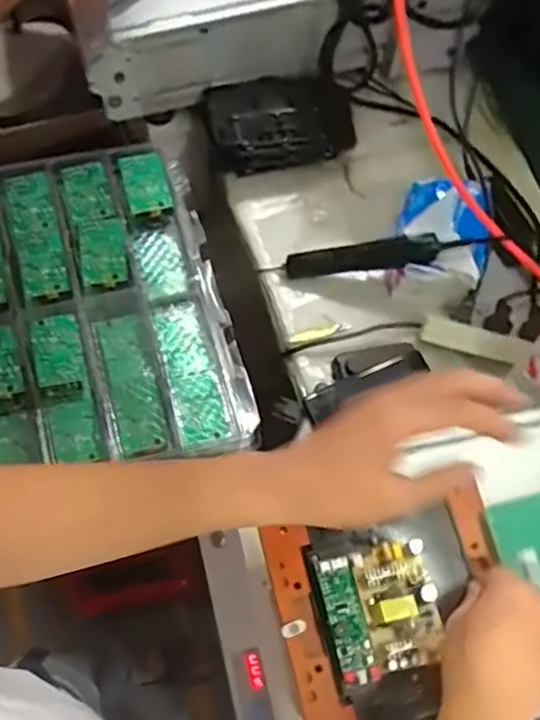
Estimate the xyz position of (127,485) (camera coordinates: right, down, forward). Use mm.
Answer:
(-97, 87, 405)

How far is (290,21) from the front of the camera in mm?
990

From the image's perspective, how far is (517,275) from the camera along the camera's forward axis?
916 millimetres

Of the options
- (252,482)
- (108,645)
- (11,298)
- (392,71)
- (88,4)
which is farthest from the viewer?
(108,645)

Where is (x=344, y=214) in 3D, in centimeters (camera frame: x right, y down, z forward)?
(10.6, -20.0, 98.9)

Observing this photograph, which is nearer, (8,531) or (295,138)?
(8,531)

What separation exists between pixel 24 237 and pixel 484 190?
2.052 ft

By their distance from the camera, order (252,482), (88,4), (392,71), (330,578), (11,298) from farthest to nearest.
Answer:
(392,71), (88,4), (11,298), (330,578), (252,482)

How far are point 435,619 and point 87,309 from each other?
603mm

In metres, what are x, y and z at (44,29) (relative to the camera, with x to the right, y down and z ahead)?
(-0.509, -0.707, 1.537)

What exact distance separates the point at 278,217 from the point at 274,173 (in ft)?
0.24

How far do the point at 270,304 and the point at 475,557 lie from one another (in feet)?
1.66

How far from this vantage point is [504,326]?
844mm

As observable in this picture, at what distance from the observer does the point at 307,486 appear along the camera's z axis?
0.39 m

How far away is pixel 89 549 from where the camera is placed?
40.8cm

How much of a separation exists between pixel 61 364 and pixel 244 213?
37.1 centimetres

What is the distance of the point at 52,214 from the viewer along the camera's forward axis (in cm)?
93.6

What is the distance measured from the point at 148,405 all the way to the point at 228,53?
52.4cm

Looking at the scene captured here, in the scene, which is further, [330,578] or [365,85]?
[365,85]

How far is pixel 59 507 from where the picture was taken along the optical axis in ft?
1.32

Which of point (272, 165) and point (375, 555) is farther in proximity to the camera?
point (272, 165)

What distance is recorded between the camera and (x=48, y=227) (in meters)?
0.92

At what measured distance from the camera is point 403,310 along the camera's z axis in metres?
0.91
